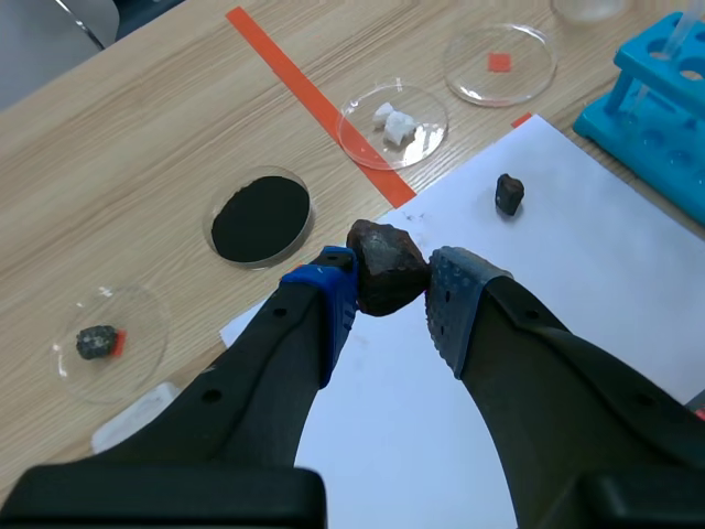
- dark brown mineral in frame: true
